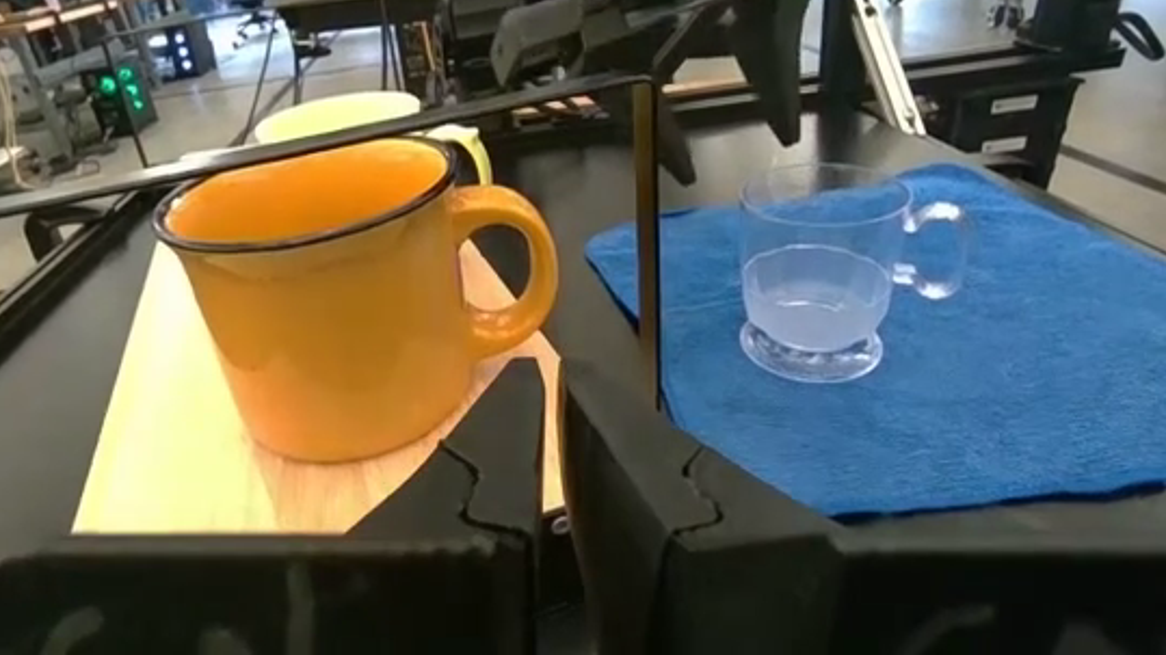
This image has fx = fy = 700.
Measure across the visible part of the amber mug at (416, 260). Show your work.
Actual span ≈ 12.5 cm
Endpoints: (216, 352), (533, 207)
Apparent span = √((533 - 216)² + (352 - 207)²) = 349 px
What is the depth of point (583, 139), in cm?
69.1
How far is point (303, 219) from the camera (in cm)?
29.0
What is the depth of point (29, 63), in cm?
348.4
